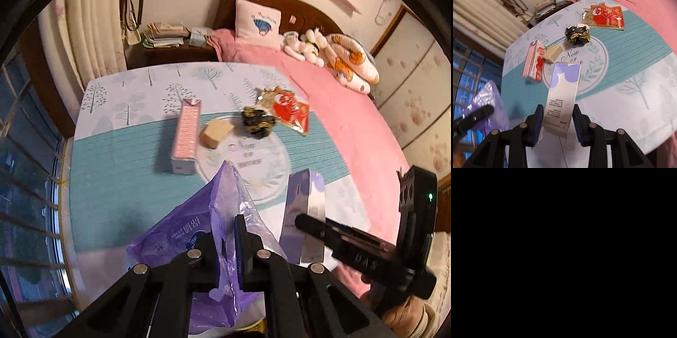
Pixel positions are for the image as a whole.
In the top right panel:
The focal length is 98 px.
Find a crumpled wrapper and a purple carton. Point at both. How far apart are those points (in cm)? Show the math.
Crumpled wrapper: pixel (576, 35), depth ≈ 23.6 cm
Purple carton: pixel (562, 99), depth ≈ 11.0 cm
Offset in the image plane ≈ 15.1 cm
Depth offset = 23.6 − 11.0 = 12.6 cm
Straight-line distance = √(offset in the image plane² + depth offset²) = √(15.1² + 12.6²) = 19.7 cm
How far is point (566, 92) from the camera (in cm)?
11.1
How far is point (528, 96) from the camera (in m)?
0.30
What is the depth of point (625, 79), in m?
0.18
